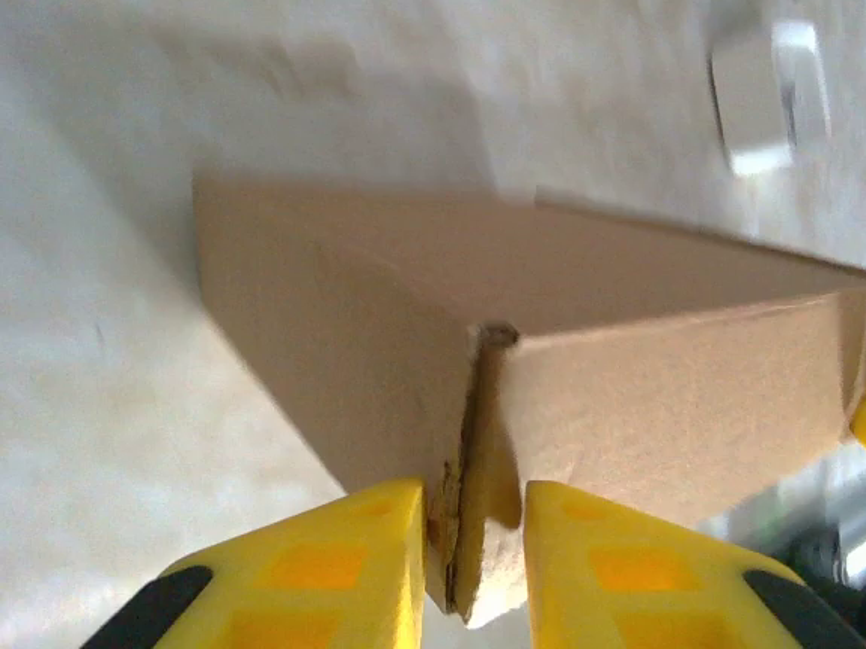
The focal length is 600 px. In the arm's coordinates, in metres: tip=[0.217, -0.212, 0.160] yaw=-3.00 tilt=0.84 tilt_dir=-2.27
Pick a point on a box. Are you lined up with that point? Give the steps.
Box: at (603, 335)
Where the gripper would land if it went straight down: (477, 508)
Offset right in the image ~ 0.015 m
Offset up in the image ~ 0.027 m
Image right, in the arm's axes = (cos(yaw), sin(yaw)) = (cos(-3.00), sin(-3.00)) = (-0.990, -0.141)
Image up, in the arm's axes = (-sin(yaw), cos(yaw)) = (0.141, -0.990)
Move = offset right * image right + offset up * image up = 0.015 * (-0.990, -0.141) + 0.027 * (0.141, -0.990) = (-0.011, -0.029) m
New position = tip + move = (0.217, -0.212) + (-0.011, -0.029) = (0.206, -0.241) m
Length of the move = sqrt((-0.011)**2 + (-0.029)**2) = 0.031 m
Lined up (within 0.02 m)? 0.031 >= 0.02, so no
